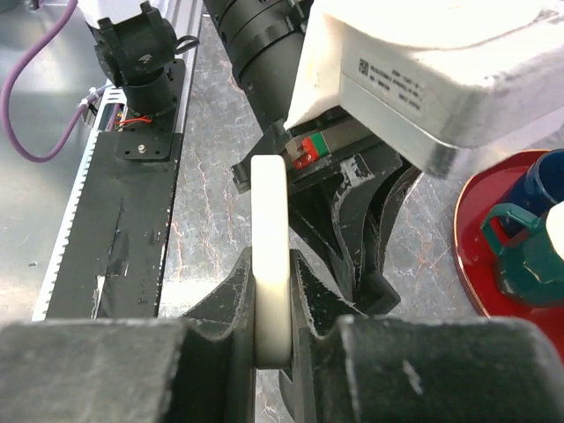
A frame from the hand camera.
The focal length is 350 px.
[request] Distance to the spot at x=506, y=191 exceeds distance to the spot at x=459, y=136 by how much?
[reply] 14.0 in
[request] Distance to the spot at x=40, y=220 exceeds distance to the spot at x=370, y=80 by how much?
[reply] 13.1 in
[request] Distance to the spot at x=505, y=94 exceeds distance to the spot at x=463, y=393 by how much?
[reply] 1.1 in
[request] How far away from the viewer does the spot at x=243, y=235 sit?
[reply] 16.2 in
